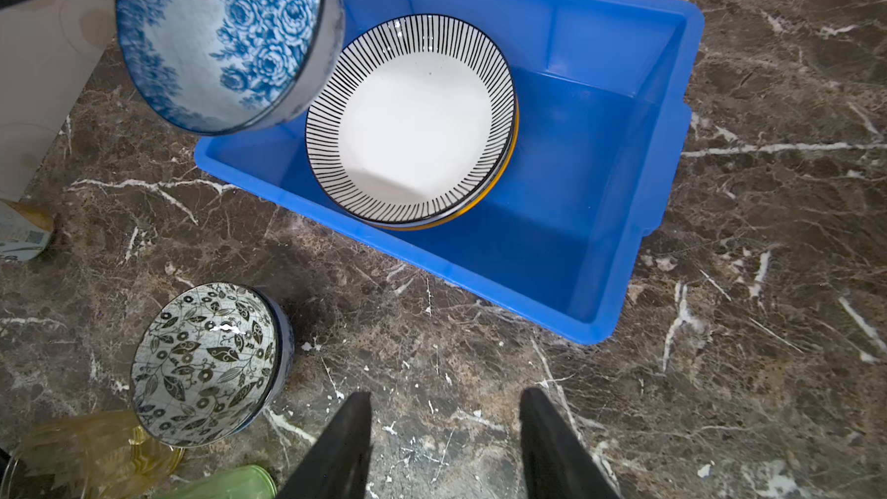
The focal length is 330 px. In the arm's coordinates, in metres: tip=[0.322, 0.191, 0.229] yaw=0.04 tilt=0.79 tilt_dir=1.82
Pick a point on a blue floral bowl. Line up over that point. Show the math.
Blue floral bowl: at (230, 17)
Going straight down, the gripper lands at: (491, 353)
Gap right in the picture: about -0.126 m
Gap up in the picture: about 0.179 m
Picture right, in the arm's axes = (cos(yaw), sin(yaw)) = (cos(0.04), sin(0.04)) = (0.999, 0.040)
Picture up, in the arm's axes = (-sin(yaw), cos(yaw)) = (-0.040, 0.999)
Move = gap right * picture right + gap up * picture up = -0.126 * (0.999, 0.040) + 0.179 * (-0.040, 0.999) = (-0.133, 0.174) m
Goal = tip + move = (0.322, 0.191) + (-0.133, 0.174) = (0.189, 0.365) m
Distance to move = sqrt((-0.133)^2 + 0.174^2) = 0.219 m
Lined up before moving (within 0.02 m)? 0.219 >= 0.02, so no
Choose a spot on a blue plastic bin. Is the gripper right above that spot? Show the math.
Blue plastic bin: at (599, 48)
Going straight down, the gripper lands at: (491, 353)
Gap right in the picture: about 0.110 m
Gap up in the picture: about 0.243 m
Picture right, in the arm's axes = (cos(yaw), sin(yaw)) = (cos(0.04), sin(0.04)) = (0.999, 0.040)
Picture up, in the arm's axes = (-sin(yaw), cos(yaw)) = (-0.040, 0.999)
Move = gap right * picture right + gap up * picture up = 0.110 * (0.999, 0.040) + 0.243 * (-0.040, 0.999) = (0.100, 0.247) m
Goal = tip + move = (0.322, 0.191) + (0.100, 0.247) = (0.422, 0.438) m
Distance to move = sqrt(0.100^2 + 0.247^2) = 0.266 m
Lined up (within 0.02 m)? 0.266 >= 0.02, so no
